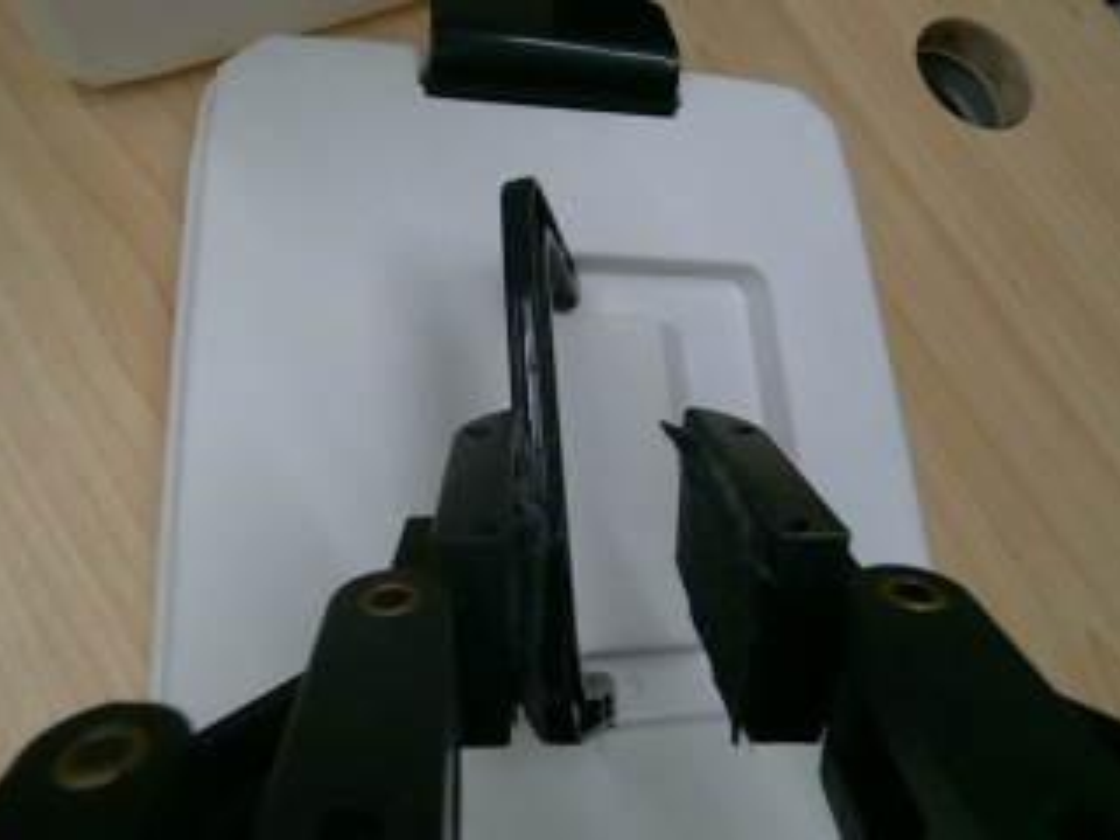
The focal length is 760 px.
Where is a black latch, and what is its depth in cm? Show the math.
Position in the image: (568, 54)
Opposite edges: (432, 57), (677, 57)
Size in pixels = 677 - 432 = 245 px
Physical size ≈ 6.4 cm
Distance = focal length × physical size / size in pixels = 760 × 6.4 / 245 = 19.9 cm
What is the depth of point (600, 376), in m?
0.183
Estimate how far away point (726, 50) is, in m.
0.256
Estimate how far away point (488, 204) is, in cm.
18.6
